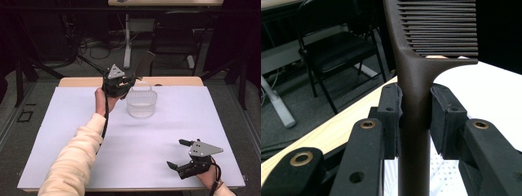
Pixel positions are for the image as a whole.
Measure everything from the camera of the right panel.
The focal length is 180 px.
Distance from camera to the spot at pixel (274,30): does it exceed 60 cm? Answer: Yes
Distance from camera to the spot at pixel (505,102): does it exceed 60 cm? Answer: No
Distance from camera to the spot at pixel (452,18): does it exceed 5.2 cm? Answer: Yes
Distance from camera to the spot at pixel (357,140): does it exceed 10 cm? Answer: No
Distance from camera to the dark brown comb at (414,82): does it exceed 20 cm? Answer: No
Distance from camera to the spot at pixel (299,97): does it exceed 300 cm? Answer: No
